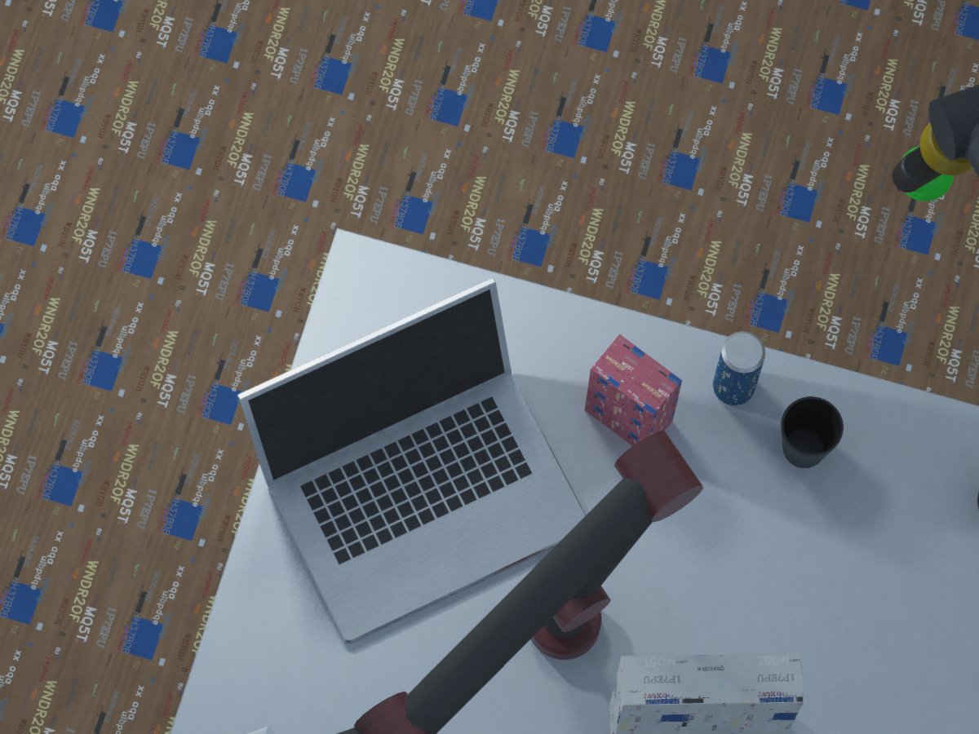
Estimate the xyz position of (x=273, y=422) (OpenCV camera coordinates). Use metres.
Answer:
(-0.257, 0.067, 3.577)

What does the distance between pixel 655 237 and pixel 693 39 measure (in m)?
0.335

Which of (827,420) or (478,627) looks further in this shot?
(827,420)

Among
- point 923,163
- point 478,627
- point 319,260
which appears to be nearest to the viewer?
point 478,627

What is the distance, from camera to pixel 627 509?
3.222 m

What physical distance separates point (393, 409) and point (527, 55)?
3.592ft

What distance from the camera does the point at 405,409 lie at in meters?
3.686

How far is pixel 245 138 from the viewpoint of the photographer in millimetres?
4564

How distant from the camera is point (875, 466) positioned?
3.713m

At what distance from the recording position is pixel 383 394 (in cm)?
363.7

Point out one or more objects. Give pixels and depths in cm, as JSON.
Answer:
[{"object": "can", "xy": [738, 368], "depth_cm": 361.1}, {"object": "laptop", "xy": [409, 463], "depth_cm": 369.2}]

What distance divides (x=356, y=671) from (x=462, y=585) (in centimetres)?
16.4

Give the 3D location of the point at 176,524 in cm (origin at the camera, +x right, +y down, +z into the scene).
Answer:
(-45.5, 22.9, 436.3)

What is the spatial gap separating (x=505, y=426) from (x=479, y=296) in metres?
0.214

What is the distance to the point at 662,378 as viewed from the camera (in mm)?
3579

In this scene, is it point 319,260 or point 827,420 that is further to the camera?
point 319,260

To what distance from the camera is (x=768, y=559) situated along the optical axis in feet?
12.049

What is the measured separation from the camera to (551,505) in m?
3.678
